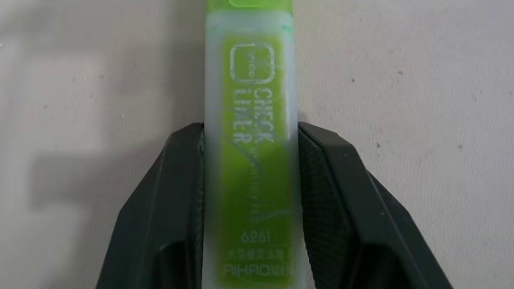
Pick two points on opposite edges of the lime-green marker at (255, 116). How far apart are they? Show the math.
Real size ≈ 2.3 cm
Opposite edges: (205, 116), (296, 116)
Size in the image = 296 - 205 = 91 px
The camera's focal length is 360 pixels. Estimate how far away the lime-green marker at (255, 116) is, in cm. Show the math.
Distance from the camera = focal length * real size / size in the image = 360 * 2.3 / 91 = 9.1 cm
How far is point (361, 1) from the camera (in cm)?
11.7
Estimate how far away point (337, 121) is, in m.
0.104
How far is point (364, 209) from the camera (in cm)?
6.3
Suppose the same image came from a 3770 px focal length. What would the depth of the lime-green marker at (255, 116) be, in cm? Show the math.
Distance from the camera = focal length * real size / size in the image = 3770 * 2.3 / 91 = 95.3 cm
